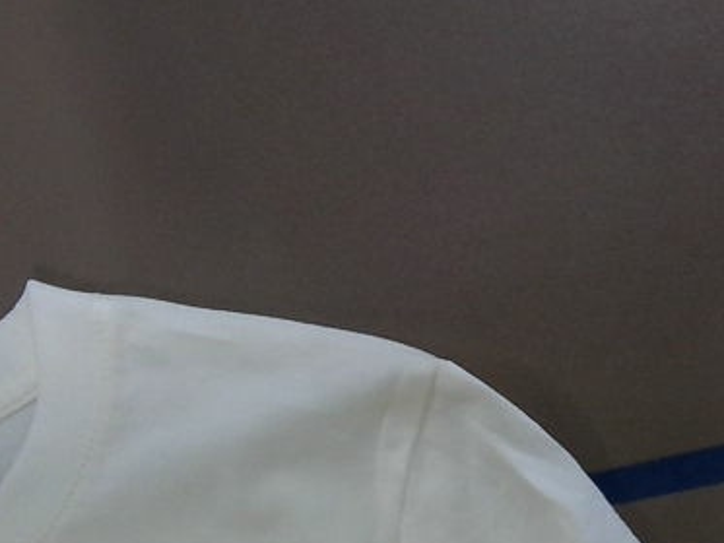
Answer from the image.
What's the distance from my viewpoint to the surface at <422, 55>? 26.6 centimeters.
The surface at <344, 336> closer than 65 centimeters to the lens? Yes.
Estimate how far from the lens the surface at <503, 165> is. 25.9 centimeters.
